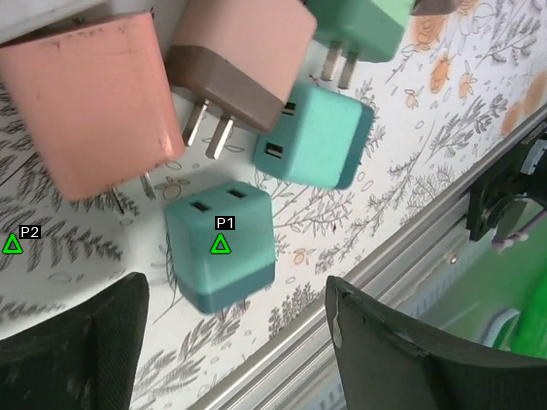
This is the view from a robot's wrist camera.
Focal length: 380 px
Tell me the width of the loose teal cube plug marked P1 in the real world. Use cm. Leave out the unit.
5

